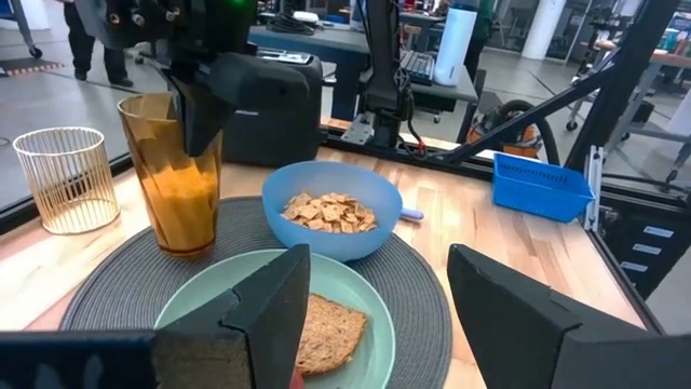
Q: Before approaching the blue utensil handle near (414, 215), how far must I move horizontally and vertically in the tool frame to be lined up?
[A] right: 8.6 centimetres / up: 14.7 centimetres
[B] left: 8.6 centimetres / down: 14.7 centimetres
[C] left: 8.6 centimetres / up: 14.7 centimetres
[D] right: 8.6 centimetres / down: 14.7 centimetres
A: [D]
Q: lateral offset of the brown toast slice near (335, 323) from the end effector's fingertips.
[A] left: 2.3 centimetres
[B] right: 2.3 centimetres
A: [A]
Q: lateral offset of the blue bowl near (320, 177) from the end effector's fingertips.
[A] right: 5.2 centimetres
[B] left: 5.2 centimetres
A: [B]
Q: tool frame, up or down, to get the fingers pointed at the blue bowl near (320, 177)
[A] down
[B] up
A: [A]
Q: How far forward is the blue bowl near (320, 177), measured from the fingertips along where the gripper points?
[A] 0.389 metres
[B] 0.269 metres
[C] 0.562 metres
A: [A]
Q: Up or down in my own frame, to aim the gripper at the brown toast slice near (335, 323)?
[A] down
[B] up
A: [A]
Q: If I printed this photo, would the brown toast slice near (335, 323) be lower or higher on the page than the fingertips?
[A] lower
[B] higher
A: [A]
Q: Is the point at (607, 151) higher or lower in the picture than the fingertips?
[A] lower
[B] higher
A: [B]
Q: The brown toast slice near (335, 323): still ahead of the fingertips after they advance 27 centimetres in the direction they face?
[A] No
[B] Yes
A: [A]
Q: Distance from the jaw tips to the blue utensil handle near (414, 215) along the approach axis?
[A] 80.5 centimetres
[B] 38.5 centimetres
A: [B]
